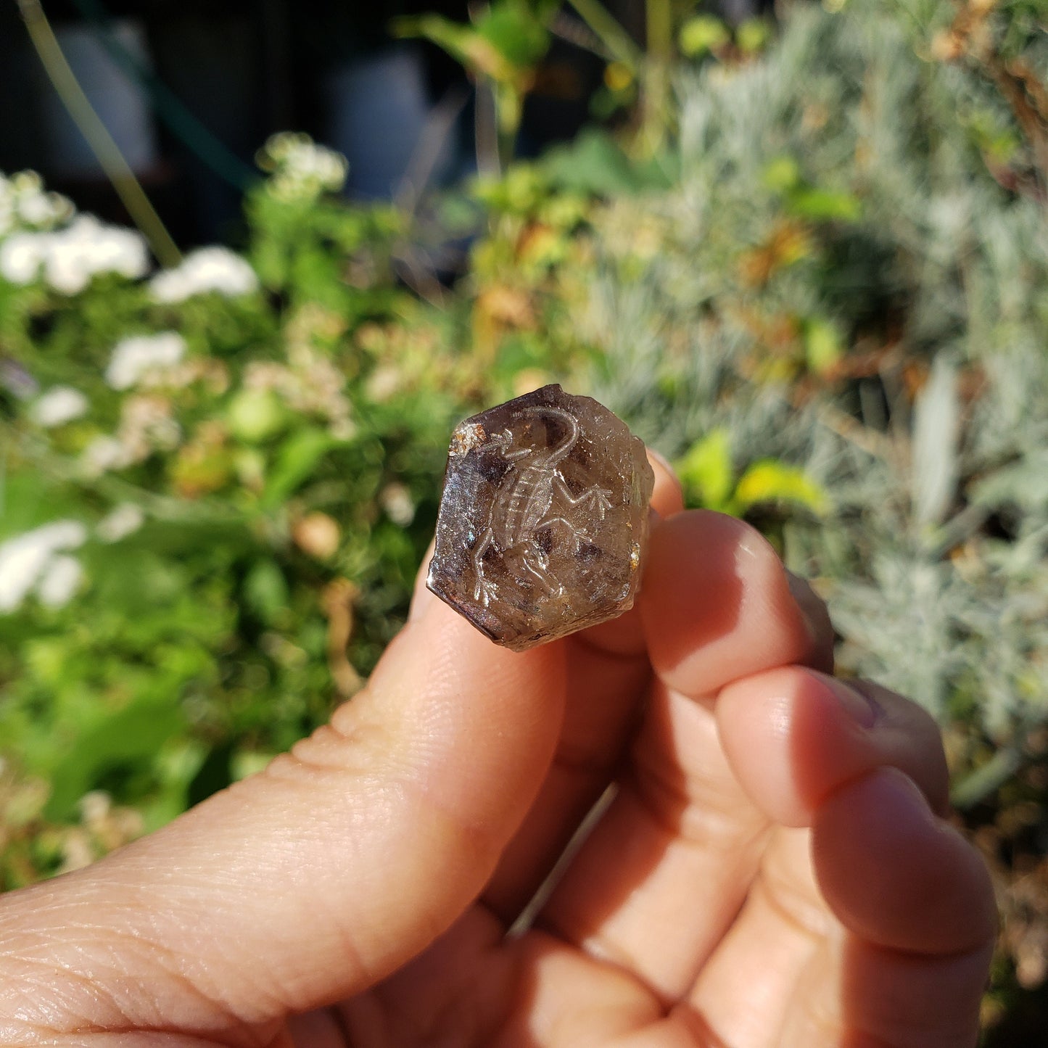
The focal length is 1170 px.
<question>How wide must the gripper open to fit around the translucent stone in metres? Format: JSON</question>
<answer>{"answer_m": 0.018}</answer>
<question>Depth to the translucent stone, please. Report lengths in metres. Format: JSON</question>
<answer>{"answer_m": 0.104}</answer>
